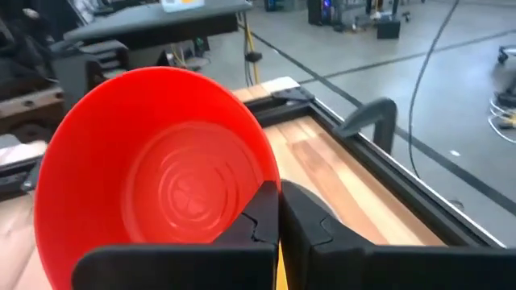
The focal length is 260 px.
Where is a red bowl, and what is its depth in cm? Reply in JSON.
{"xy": [158, 164], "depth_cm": 14.9}
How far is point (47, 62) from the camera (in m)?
0.20
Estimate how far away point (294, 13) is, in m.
5.29
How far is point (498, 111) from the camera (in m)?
1.84
